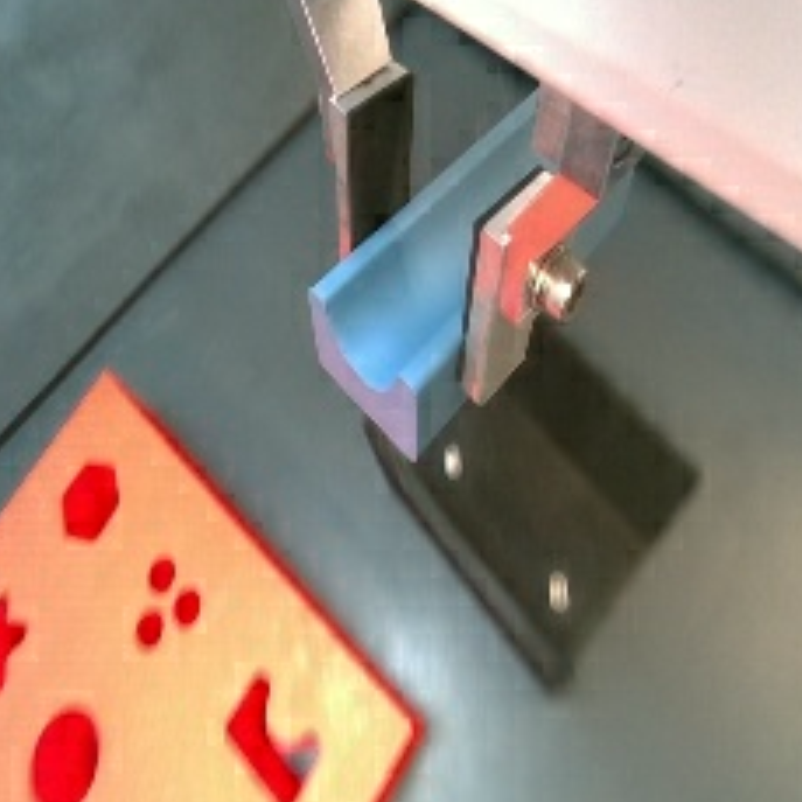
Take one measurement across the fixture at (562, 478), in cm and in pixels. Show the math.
Actual span ≈ 11.0 cm
Opposite edges: (453, 562), (643, 417)
Span in the image = √((643 - 453)² + (562 - 417)²) = 239 px
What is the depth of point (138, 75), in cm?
36.2
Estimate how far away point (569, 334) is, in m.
0.328
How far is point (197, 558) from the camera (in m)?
0.273
